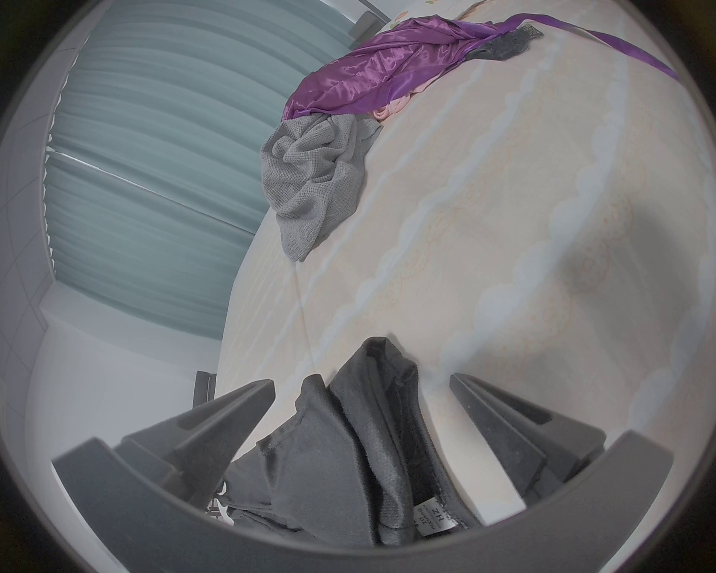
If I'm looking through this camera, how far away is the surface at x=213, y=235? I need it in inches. I'd say 51.7 in.
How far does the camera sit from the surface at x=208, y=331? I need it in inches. Roughly 79.8 in from the viewpoint.
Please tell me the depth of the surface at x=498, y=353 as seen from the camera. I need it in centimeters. 7.0 cm from the camera.
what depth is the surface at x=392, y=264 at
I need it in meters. Looks like 0.137 m.
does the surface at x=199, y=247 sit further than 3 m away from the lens No.
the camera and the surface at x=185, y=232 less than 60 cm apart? No.
